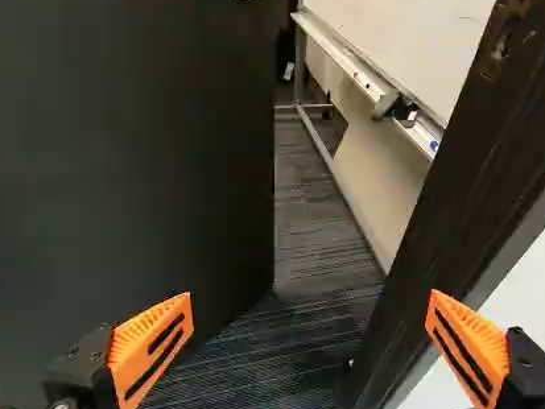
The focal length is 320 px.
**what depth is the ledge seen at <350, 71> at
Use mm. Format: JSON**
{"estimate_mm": 1234}

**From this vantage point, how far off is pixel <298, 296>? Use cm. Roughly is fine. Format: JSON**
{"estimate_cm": 123}

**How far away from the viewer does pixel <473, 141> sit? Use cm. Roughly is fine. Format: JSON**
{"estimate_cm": 30}

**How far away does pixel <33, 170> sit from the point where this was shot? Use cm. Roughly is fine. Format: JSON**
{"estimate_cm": 51}

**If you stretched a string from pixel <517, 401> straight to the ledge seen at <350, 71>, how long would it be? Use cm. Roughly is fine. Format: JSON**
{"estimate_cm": 129}

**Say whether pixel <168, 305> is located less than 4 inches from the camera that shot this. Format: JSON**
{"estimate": false}

